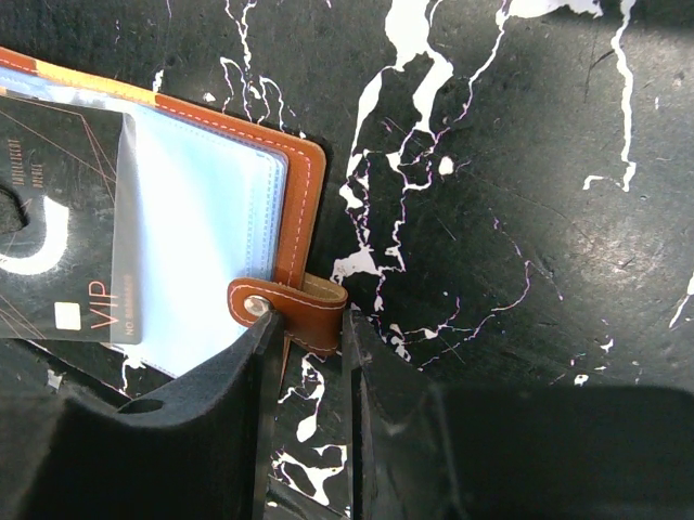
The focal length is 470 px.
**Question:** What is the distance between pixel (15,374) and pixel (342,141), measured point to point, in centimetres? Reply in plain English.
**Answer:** They're about 21.4 cm apart.

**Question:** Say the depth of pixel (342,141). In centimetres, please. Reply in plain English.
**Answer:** It's roughly 13.2 cm from the lens.

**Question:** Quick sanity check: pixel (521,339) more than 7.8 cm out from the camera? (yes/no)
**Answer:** yes

